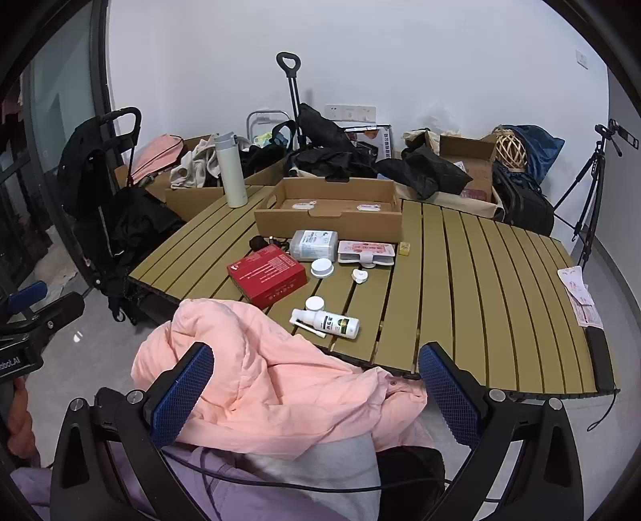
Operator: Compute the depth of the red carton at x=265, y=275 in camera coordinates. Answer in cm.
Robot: 40.3 cm
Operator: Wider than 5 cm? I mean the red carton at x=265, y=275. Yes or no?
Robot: yes
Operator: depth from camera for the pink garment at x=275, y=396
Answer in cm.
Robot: 23.9 cm
